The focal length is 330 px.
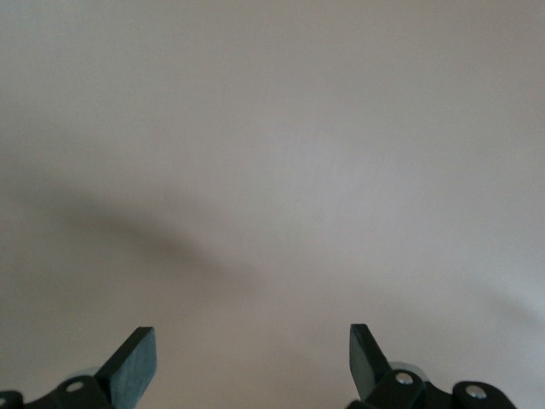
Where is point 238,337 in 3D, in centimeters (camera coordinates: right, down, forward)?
(-3.9, 13.5, 34.3)

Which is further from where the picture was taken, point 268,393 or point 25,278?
point 268,393

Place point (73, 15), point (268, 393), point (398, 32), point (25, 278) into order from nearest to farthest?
point (73, 15)
point (25, 278)
point (398, 32)
point (268, 393)

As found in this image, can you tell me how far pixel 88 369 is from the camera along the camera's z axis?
1.026 ft

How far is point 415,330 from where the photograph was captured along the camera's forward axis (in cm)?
37.6

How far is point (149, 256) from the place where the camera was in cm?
31.9

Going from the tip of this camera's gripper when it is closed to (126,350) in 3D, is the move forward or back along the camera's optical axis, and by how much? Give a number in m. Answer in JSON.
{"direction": "back", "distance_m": 0.037}

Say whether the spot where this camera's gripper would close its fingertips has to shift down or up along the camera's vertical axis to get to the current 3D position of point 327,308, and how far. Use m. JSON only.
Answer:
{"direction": "down", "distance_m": 0.045}

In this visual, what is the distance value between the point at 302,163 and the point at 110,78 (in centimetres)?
19.3

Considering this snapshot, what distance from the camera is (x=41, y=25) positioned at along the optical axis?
0.919ft

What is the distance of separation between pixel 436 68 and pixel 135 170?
320mm

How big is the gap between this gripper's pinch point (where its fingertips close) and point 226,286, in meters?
0.176

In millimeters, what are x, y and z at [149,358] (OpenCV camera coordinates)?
(-56, 66, 145)

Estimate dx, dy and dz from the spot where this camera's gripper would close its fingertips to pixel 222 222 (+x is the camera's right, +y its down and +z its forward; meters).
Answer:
(-0.041, -0.048, 0.163)

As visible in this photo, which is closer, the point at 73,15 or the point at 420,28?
the point at 73,15

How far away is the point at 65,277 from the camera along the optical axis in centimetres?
30.9

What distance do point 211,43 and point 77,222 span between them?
0.208 meters

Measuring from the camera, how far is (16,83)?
283mm

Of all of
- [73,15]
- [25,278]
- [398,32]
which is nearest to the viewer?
[73,15]

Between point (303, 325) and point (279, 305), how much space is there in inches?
1.42

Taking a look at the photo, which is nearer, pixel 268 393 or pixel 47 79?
pixel 47 79

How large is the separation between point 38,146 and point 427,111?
1.240 ft

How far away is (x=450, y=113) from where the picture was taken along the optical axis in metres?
0.351

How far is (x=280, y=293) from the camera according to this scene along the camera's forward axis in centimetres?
34.5

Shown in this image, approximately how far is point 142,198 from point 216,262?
0.309ft

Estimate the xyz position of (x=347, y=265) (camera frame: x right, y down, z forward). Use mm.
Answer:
(78, 61, 354)

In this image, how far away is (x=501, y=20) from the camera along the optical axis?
1.136ft
